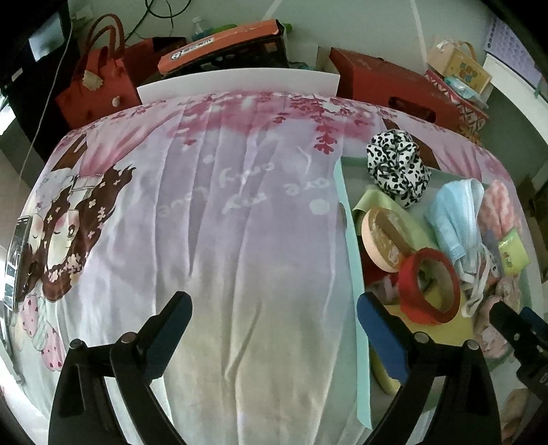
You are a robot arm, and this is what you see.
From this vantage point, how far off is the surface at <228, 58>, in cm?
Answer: 28.0 centimetres
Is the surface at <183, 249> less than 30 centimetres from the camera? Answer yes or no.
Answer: yes
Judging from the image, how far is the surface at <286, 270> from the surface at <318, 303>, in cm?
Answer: 3.5 centimetres
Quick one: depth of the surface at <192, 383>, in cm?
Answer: 11.8 centimetres
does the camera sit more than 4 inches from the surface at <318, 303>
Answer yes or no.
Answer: yes
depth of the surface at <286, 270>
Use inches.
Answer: 6.3 inches
